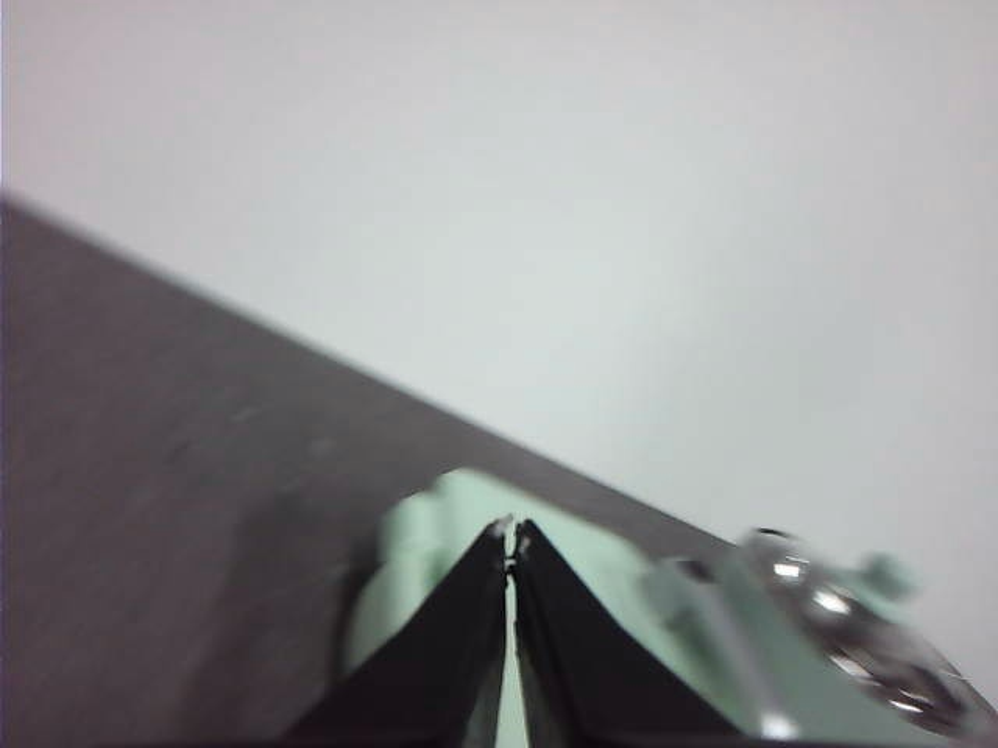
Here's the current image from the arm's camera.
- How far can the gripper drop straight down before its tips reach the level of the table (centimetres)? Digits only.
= 20.7
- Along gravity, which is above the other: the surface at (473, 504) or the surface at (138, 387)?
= surface at (473, 504)
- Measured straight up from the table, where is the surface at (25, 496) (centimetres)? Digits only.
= 0.0
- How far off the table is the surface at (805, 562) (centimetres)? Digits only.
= 13.5
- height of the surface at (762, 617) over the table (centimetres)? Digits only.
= 12.0
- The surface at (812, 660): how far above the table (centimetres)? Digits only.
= 12.6
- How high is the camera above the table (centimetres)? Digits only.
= 26.2
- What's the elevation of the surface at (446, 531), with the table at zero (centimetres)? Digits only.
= 7.8
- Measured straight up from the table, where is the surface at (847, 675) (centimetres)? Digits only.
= 13.3
